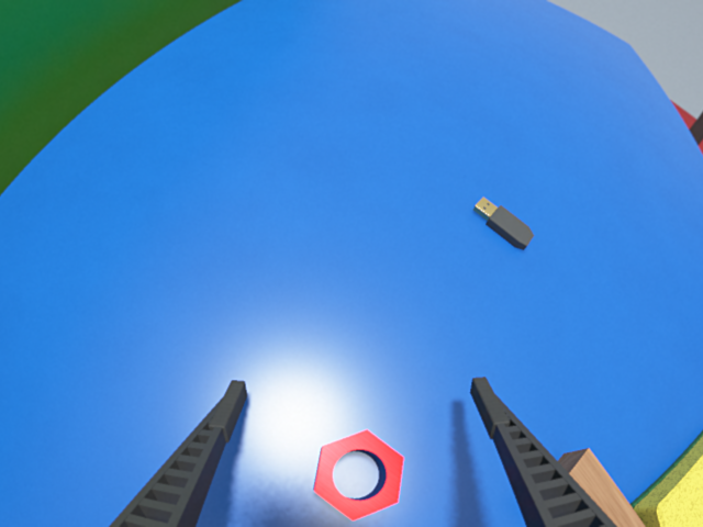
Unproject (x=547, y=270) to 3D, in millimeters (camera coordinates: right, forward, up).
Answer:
(122, 212, -4)

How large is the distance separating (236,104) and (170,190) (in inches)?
3.72

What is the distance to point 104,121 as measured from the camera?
237 millimetres

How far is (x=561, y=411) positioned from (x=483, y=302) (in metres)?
0.07

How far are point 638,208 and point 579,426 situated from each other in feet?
0.73

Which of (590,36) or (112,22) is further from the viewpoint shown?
(590,36)

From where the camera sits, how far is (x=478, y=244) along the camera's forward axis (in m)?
0.21

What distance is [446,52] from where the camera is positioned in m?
0.36

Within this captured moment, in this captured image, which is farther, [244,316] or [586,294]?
[586,294]

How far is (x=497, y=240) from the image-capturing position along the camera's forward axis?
0.717 feet

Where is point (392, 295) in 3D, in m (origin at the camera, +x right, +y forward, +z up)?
(0.021, 0.189, -0.016)

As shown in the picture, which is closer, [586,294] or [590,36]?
[586,294]

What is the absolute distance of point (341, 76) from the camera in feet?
0.97

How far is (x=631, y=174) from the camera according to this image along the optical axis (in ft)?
0.97

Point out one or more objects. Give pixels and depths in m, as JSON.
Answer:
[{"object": "plug", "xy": [504, 224], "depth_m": 0.217}, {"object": "nut", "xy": [385, 482], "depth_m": 0.127}, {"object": "sponge", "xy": [701, 481], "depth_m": 0.117}]

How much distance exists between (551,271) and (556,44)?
1.577 feet

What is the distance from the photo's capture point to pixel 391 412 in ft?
0.52

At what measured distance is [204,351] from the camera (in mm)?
161
